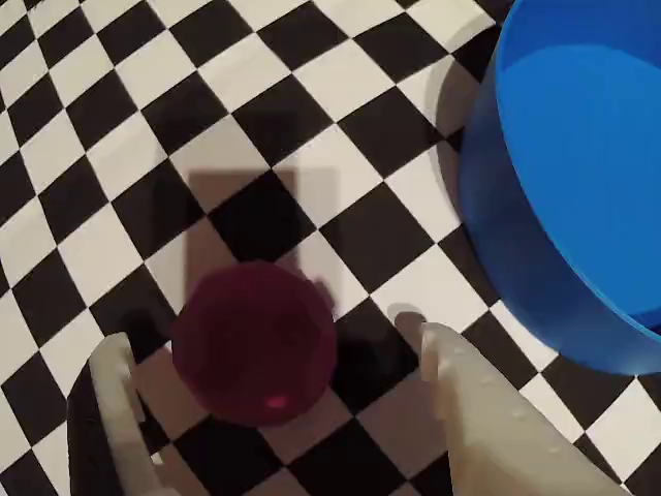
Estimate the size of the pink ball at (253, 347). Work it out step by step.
Physical span ≈ 3.3 cm
Opposite edges: (253, 261), (253, 427)
Apparent span = 427 − 261 = 166 px
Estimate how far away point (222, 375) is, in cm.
10.0
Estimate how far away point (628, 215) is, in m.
0.14
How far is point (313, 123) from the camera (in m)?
0.14
